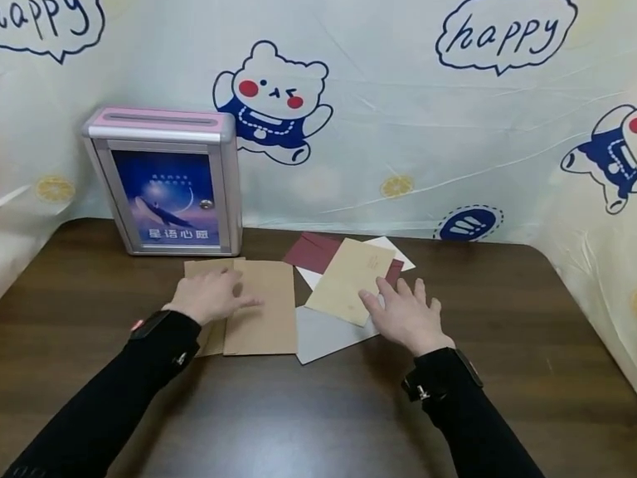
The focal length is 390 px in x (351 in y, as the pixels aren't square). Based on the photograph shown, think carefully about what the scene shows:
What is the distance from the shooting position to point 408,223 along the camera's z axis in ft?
2.72

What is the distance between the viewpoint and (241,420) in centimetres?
50.1

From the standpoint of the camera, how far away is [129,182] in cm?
61.6

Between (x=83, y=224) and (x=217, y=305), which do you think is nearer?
(x=217, y=305)

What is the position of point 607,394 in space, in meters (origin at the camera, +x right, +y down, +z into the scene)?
(0.457, 0.273, 0.586)

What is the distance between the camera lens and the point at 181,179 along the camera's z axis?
61.8cm

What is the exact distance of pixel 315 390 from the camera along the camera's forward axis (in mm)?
547

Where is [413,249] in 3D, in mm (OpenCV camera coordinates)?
(210, 27, 853)

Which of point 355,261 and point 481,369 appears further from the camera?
point 355,261

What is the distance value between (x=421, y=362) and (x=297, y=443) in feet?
0.65

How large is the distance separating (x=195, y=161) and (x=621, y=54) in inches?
26.09

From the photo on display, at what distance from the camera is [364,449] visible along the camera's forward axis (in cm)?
48.5

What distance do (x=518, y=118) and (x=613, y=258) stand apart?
0.31m

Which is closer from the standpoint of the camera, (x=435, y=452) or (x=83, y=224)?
(x=435, y=452)

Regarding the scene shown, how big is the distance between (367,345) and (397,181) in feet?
1.13

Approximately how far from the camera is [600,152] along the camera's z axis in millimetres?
692

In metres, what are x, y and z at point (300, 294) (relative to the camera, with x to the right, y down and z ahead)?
(-0.032, 0.111, 0.690)

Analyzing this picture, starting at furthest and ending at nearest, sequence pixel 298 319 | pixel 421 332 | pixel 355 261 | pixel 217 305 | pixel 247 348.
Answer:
pixel 355 261
pixel 298 319
pixel 247 348
pixel 217 305
pixel 421 332

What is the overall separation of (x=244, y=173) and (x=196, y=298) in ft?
1.02

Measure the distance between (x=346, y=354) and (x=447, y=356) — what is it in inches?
8.20

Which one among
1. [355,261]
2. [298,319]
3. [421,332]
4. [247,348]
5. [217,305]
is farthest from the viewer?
[355,261]

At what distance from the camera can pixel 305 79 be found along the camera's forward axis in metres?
0.60

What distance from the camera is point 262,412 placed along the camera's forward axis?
0.51 m
